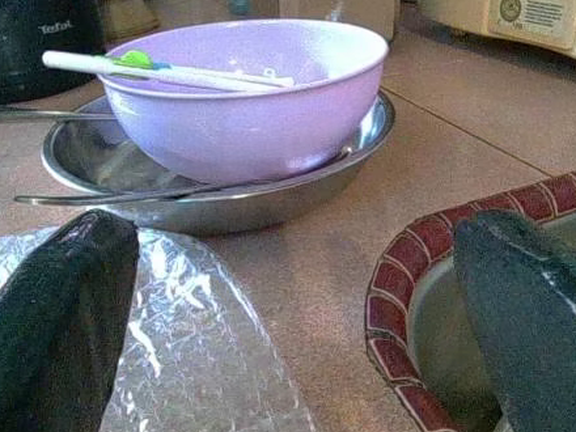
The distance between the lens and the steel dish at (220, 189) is 21.1 cm.
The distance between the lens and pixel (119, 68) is 23.0 cm.
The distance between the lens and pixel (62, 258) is 7.4 cm.
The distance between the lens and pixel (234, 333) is 18.5 cm.
